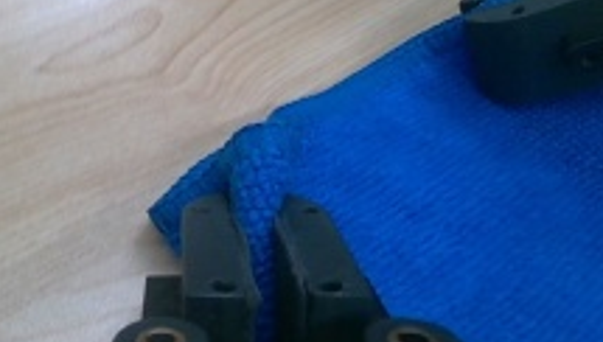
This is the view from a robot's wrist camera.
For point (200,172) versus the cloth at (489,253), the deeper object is the cloth at (489,253).
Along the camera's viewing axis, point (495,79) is 14.4 centimetres out.
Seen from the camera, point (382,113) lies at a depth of 14.1 centimetres.
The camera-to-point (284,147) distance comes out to 11.2 centimetres.
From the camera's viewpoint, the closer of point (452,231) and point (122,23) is point (452,231).
